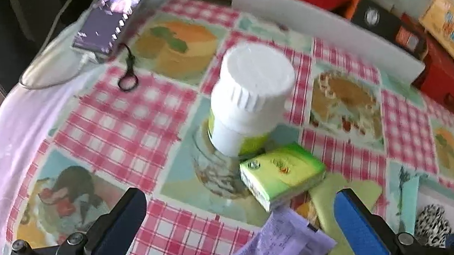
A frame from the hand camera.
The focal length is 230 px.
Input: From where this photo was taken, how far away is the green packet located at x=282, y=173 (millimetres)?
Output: Roughly 189 millimetres.
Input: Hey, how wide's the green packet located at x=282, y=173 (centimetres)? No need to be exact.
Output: Roughly 6 centimetres.
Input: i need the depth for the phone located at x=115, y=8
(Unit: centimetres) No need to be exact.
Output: Roughly 26 centimetres.
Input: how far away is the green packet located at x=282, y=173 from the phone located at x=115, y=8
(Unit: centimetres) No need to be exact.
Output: Roughly 30 centimetres.
